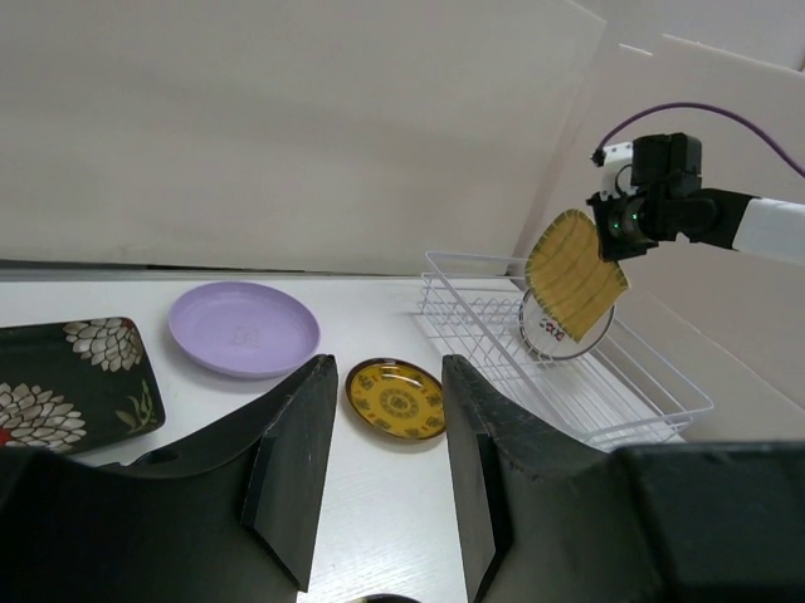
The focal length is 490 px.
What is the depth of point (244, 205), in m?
0.763
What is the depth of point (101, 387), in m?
0.521
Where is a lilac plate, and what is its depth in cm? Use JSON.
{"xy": [244, 329], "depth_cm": 67.9}
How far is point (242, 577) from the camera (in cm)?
7.1
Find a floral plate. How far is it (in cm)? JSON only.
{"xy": [79, 392], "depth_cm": 50.9}
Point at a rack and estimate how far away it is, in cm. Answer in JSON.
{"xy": [613, 396], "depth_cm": 85.4}
